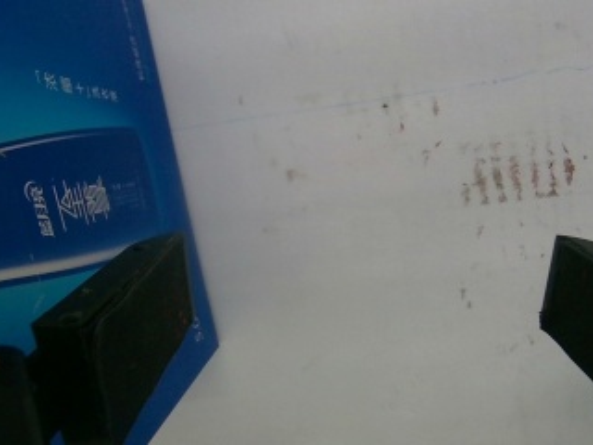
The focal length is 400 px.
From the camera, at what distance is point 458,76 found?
9.63 inches

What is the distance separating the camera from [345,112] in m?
0.26

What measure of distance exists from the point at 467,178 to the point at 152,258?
0.739ft

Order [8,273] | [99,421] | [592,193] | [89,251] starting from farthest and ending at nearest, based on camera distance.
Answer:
1. [592,193]
2. [89,251]
3. [8,273]
4. [99,421]

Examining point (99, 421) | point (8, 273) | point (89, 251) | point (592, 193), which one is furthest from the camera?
point (592, 193)

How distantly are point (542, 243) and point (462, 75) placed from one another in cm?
12.3

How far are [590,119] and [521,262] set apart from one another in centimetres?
10.0

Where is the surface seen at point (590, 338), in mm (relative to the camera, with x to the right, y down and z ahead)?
(57, 22, 73)

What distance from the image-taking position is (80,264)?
0.17m

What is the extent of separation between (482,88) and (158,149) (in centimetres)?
20.6

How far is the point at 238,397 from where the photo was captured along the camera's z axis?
31.1cm

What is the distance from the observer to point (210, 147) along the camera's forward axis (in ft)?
0.91

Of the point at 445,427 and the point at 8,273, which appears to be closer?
the point at 8,273

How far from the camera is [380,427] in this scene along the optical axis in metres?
0.30

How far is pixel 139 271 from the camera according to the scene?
7.9 cm

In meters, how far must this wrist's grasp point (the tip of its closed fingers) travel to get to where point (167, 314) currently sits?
0.05

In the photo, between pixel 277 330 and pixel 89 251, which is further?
pixel 277 330

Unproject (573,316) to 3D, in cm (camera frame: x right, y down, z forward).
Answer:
(5.6, 1.9, 7.8)

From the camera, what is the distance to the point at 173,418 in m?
0.32

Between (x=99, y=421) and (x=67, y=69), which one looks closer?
(x=99, y=421)

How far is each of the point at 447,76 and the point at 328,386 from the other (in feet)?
0.76

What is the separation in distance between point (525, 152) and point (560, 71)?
5.2 cm

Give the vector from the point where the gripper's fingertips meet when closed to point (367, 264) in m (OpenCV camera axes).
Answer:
(0.032, 0.021, 0.164)

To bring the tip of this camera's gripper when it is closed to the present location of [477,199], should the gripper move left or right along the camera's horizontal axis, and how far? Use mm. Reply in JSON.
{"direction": "right", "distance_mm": 102}

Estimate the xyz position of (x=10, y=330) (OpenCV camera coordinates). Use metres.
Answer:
(-0.094, 0.036, 0.138)

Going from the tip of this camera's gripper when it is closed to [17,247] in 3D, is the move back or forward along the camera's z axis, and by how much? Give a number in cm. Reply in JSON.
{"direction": "forward", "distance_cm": 3.3}

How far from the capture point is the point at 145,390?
7.8cm
